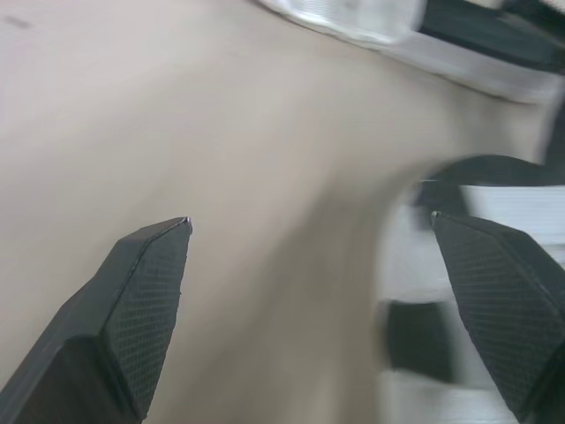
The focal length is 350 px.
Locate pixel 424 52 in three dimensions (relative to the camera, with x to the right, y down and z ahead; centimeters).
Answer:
(9.6, -11.0, 24.1)

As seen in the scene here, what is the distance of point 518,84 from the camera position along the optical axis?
9.20 inches

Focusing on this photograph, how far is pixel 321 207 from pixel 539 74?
18.4 centimetres

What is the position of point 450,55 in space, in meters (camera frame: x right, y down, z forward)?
(0.112, -0.106, 0.235)

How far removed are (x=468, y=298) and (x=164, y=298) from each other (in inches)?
2.84

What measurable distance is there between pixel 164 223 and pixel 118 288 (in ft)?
0.106

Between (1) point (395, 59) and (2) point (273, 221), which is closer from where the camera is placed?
(2) point (273, 221)

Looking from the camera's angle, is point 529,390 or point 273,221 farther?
point 273,221

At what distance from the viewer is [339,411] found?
110 mm

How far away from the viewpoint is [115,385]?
61mm

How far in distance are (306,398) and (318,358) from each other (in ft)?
0.044

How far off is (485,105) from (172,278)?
25.0 centimetres

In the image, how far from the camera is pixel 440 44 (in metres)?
0.234

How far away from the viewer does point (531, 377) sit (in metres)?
0.063

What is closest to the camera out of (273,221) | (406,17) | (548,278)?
(548,278)

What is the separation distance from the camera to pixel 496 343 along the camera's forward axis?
0.238 ft

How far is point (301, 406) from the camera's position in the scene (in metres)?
0.109

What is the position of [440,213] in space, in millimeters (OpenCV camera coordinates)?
(44, 1, 100)

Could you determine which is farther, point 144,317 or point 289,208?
point 289,208

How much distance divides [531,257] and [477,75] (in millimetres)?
215

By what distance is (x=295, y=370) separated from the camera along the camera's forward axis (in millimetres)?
115

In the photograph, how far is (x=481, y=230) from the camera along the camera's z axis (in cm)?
7.9

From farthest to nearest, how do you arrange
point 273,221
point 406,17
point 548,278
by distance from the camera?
point 406,17
point 273,221
point 548,278
